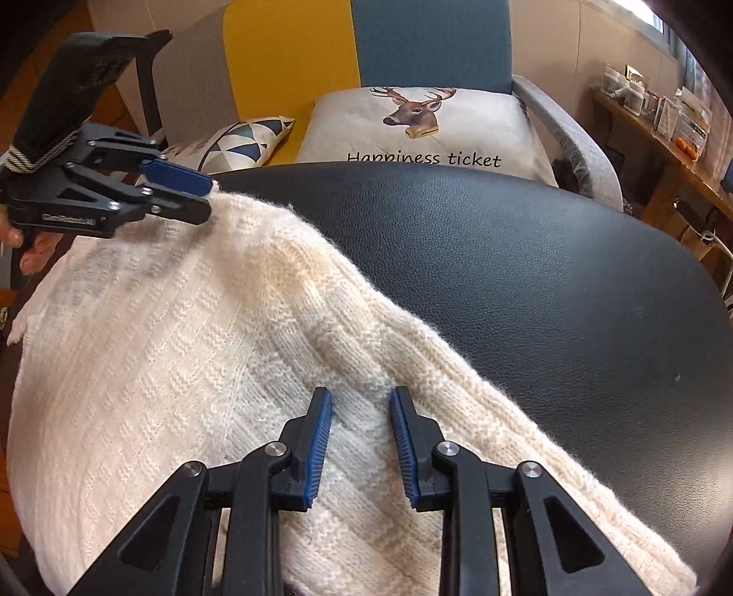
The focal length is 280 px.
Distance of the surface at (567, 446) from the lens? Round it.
Looks like 12 cm.
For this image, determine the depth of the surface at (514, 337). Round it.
Close to 16 cm.
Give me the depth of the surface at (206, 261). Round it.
18 cm, roughly.
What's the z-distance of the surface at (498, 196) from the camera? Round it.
Its depth is about 22 cm.
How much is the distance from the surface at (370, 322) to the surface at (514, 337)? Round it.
Roughly 9 cm in a straight line.
